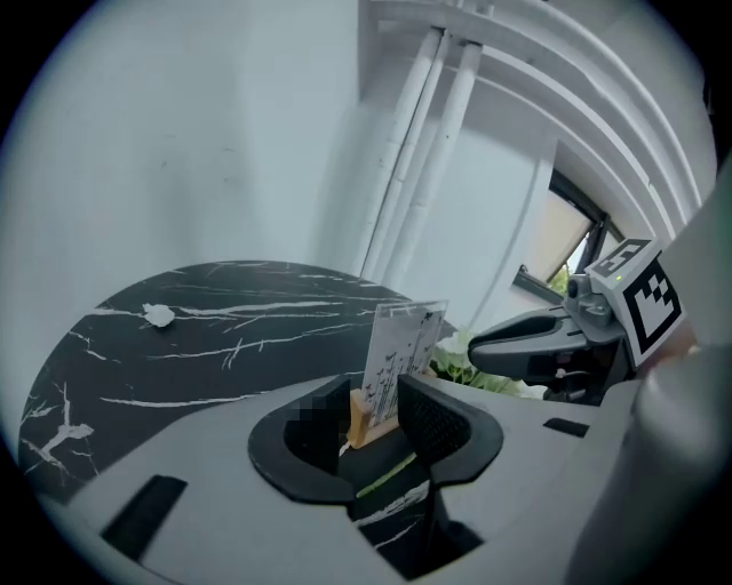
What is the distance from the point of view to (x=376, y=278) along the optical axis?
2.522 ft

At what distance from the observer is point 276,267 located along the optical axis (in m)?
0.428

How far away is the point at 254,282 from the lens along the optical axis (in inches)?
13.05

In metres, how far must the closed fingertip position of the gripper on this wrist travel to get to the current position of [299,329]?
0.187

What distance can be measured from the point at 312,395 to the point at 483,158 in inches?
43.35

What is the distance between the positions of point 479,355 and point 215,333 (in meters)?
0.317

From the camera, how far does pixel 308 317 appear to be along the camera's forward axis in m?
0.291

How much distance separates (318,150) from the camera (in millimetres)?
585

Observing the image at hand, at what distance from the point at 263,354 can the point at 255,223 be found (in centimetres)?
45.9

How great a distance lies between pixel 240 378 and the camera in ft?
0.503

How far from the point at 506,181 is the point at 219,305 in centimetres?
120.2

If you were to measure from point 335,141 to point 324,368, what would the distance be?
0.941 meters

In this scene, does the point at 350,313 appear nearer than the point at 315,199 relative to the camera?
Yes

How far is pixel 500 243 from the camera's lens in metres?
0.772

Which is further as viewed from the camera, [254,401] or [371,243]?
[371,243]

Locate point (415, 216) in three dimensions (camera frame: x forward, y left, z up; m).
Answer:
(0.627, -0.184, 0.295)

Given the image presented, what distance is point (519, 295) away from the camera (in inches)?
41.18

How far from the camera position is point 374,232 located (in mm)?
691

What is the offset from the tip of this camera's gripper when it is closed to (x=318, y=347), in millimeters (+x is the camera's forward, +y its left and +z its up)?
(127, 80, -27)

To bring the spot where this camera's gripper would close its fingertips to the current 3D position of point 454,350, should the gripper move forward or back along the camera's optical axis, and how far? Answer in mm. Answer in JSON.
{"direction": "forward", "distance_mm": 144}

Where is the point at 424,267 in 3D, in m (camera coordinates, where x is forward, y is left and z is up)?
(0.881, -0.298, 0.128)

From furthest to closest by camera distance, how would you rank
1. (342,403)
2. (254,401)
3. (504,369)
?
(504,369) > (342,403) > (254,401)

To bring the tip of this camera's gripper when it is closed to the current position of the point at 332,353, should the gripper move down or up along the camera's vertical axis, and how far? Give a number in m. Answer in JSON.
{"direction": "down", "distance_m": 0.034}

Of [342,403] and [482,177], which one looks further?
[482,177]

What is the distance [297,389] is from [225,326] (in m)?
0.205

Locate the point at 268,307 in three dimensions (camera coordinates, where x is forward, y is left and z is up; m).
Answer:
(0.276, 0.174, -0.028)

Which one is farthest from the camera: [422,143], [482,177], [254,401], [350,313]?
[482,177]
